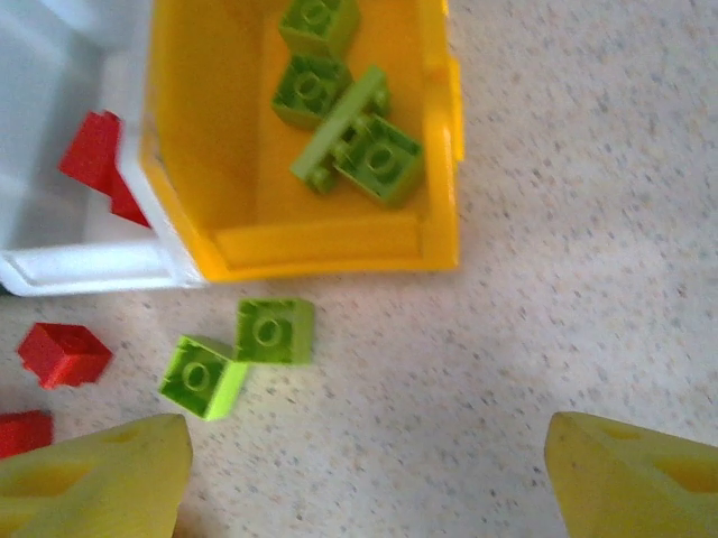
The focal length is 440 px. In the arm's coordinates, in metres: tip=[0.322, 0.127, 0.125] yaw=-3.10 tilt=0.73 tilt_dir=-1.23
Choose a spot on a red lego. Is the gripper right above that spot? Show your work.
Red lego: at (63, 353)
Going straight down, the gripper lands at: (431, 402)
Gap right in the image ≈ -0.184 m
Gap up in the image ≈ 0.026 m
Image right, in the arm's axes = (cos(yaw), sin(yaw)) = (cos(-3.10), sin(-3.10)) = (-0.999, -0.042)
Image up, in the arm's axes = (-sin(yaw), cos(yaw)) = (0.042, -0.999)
Move = gap right × image right + gap up × image up = -0.184 × (-0.999, -0.042) + 0.026 × (0.042, -0.999) = (0.185, -0.018) m
Goal = tip + move = (0.322, 0.127) + (0.185, -0.018) = (0.507, 0.109) m
Length of the move = √(0.185² + (-0.018)²) = 0.186 m
Lined up (within 0.02 m)? 0.186 ≥ 0.02, so no
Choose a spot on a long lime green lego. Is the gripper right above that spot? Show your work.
Long lime green lego: at (367, 95)
Going straight down, the gripper lands at: (431, 402)
Gap right in the image ≈ -0.018 m
Gap up in the image ≈ 0.139 m
Image right, in the arm's axes = (cos(yaw), sin(yaw)) = (cos(-3.10), sin(-3.10)) = (-0.999, -0.042)
Image up, in the arm's axes = (-sin(yaw), cos(yaw)) = (0.042, -0.999)
Move = gap right × image right + gap up × image up = -0.018 × (-0.999, -0.042) + 0.139 × (0.042, -0.999) = (0.024, -0.138) m
Goal = tip + move = (0.322, 0.127) + (0.024, -0.138) = (0.346, -0.011) m
Length of the move = √(0.024² + (-0.138)²) = 0.140 m
Lined up (within 0.02 m)? 0.140 ≥ 0.02, so no
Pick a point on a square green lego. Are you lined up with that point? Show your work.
Square green lego: at (275, 331)
Going straight down, the gripper lands at: (431, 402)
Gap right in the image ≈ -0.071 m
Gap up in the image ≈ 0.034 m
Image right, in the arm's axes = (cos(yaw), sin(yaw)) = (cos(-3.10), sin(-3.10)) = (-0.999, -0.042)
Image up, in the arm's axes = (-sin(yaw), cos(yaw)) = (0.042, -0.999)
Move = gap right × image right + gap up × image up = -0.071 × (-0.999, -0.042) + 0.034 × (0.042, -0.999) = (0.072, -0.031) m
Goal = tip + move = (0.322, 0.127) + (0.072, -0.031) = (0.394, 0.096) m
Length of the move = √(0.072² + (-0.031)²) = 0.078 m
Lined up (within 0.02 m)? 0.078 ≥ 0.02, so no
